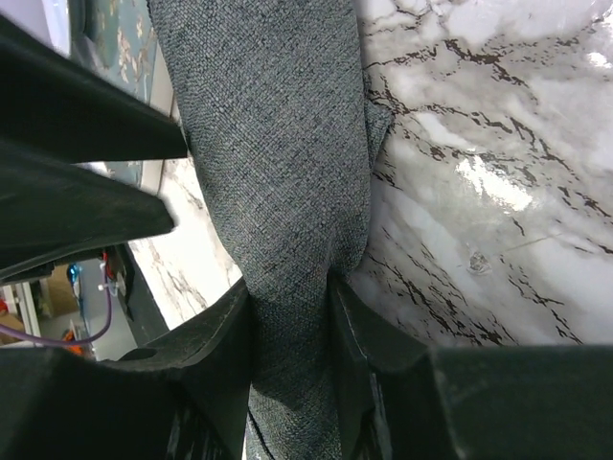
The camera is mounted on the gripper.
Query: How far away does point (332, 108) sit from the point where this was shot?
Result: 11.1 centimetres.
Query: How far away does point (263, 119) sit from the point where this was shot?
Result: 10.7 centimetres.
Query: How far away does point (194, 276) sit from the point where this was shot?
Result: 27.9 centimetres.
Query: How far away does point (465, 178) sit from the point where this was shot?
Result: 10.4 centimetres.
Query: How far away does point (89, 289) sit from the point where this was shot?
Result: 71.4 centimetres.
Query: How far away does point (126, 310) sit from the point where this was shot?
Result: 48.0 centimetres.
